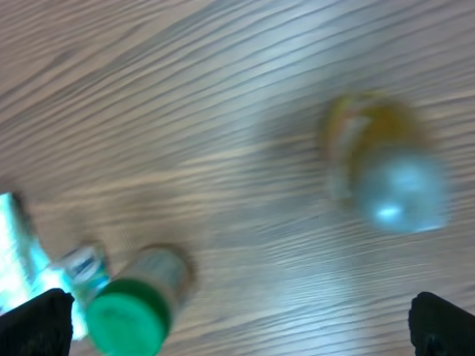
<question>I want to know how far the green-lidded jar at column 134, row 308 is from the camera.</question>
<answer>Approximately 250mm</answer>
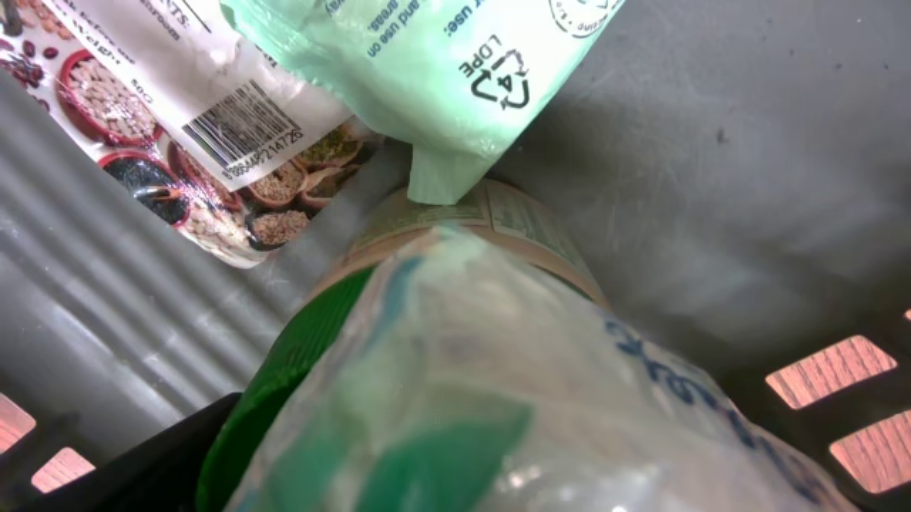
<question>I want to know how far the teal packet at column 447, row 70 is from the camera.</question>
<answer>Approximately 71mm</answer>
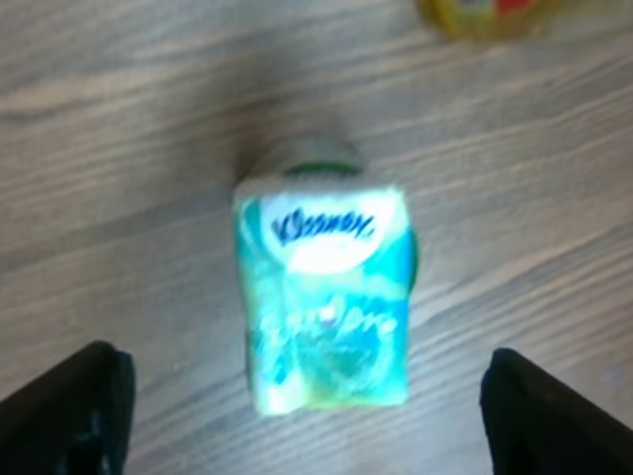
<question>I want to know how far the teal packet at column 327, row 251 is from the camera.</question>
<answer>Approximately 153mm</answer>
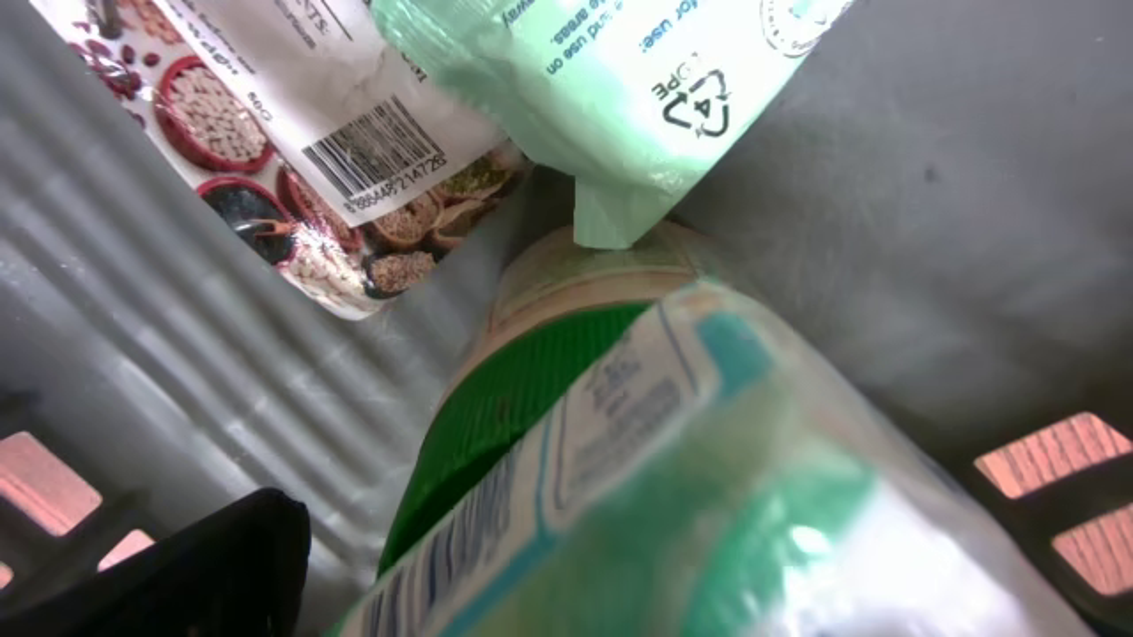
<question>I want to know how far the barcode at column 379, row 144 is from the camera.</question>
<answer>Approximately 98mm</answer>
